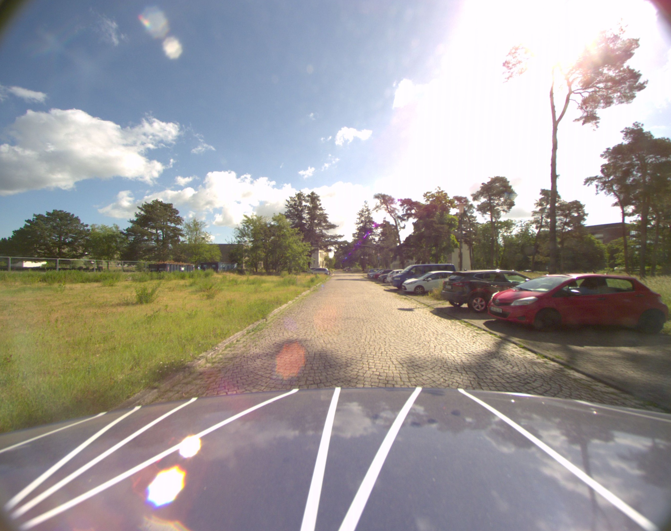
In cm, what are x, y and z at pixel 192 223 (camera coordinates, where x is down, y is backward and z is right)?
(-1197, -6943, -4114)

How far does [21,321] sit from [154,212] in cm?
6815

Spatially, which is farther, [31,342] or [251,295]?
[251,295]

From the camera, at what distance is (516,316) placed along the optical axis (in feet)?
20.6

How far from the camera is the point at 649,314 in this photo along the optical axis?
5.85 m

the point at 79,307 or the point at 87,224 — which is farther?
the point at 87,224

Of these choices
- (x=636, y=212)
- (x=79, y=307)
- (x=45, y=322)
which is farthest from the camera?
(x=636, y=212)

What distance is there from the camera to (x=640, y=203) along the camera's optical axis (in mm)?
34570

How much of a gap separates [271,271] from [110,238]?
57308mm

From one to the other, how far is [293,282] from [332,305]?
800 cm

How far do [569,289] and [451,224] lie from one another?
156ft

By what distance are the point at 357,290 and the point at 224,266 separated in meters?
23.8

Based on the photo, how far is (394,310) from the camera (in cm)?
1000

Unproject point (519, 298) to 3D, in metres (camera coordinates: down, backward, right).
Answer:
(0.98, -7.12, 5.54)

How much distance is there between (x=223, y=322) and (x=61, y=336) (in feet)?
10.8

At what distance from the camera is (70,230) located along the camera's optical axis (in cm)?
6540

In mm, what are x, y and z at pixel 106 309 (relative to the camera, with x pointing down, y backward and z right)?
(1618, -8752, -8269)

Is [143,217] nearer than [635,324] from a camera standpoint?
No

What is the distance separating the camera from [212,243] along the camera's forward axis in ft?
225

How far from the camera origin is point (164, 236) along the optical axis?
210ft

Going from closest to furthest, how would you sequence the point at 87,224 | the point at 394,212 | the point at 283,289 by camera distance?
the point at 283,289 < the point at 394,212 < the point at 87,224

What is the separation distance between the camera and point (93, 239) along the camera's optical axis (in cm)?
6660

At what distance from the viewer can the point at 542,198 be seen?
59412mm
